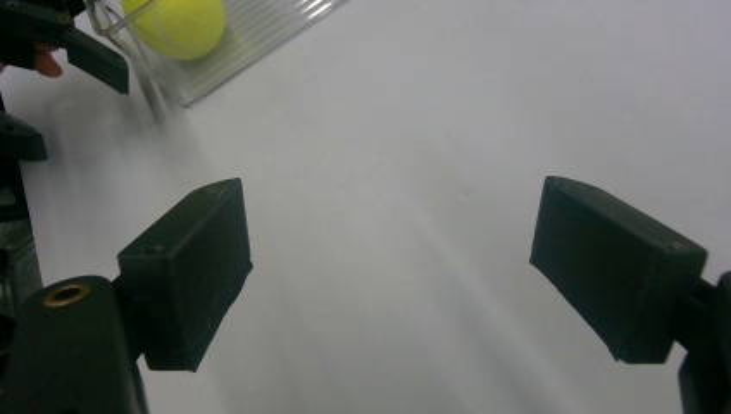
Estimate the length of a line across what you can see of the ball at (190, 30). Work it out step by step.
Real span ≈ 5.9 cm
Opposite edges: (135, 30), (224, 30)
Apparent span = 224 - 135 = 89 px
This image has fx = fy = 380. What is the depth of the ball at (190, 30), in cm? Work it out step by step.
Depth = focal length · real span / apparent span = 380 · 5.9 / 89 = 25.2 cm
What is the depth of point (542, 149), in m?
0.197
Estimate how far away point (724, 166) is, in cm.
17.1
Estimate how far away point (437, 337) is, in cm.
17.1
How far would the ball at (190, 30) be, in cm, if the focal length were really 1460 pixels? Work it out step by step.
Depth = focal length · real span / apparent span = 1460 · 5.9 / 89 = 96.8 cm
